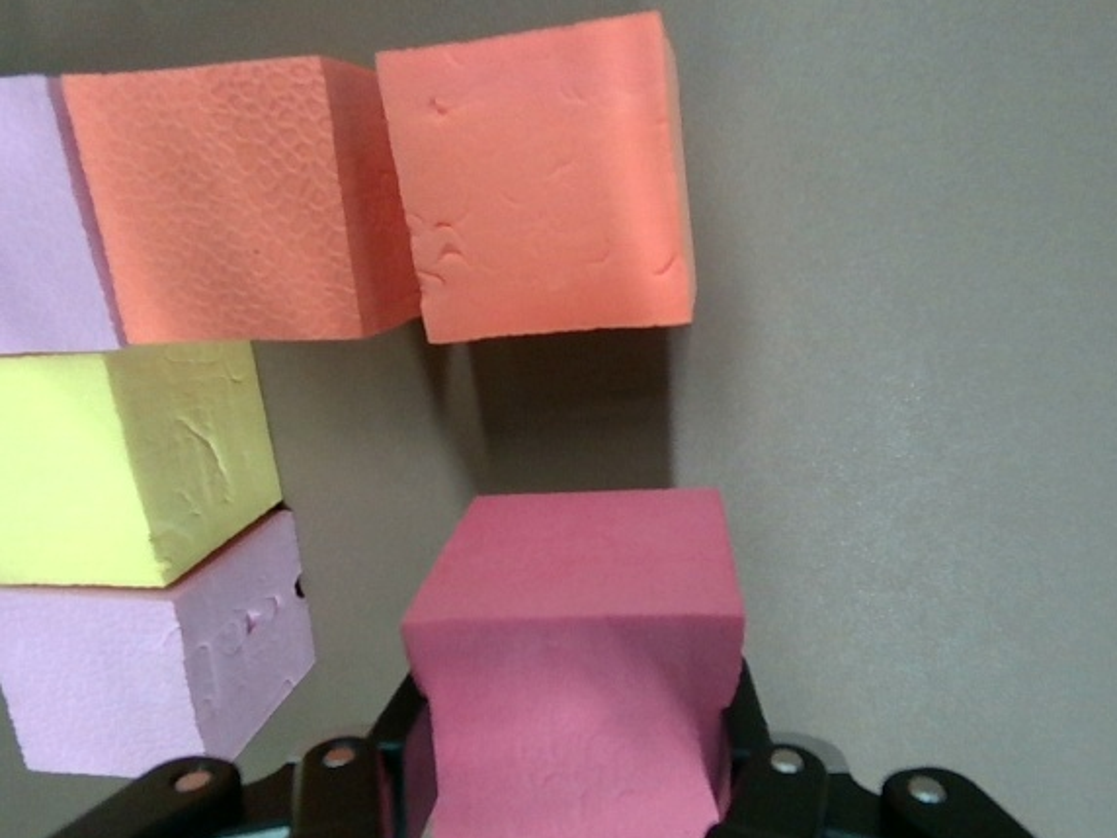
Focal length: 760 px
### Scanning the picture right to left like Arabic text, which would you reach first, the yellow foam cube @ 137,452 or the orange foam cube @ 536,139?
The orange foam cube

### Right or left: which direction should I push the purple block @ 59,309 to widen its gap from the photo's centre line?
Left

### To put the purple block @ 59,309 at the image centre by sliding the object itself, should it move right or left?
Right

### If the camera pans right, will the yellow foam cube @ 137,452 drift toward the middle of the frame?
No

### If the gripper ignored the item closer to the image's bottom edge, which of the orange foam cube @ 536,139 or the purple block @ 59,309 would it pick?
The orange foam cube

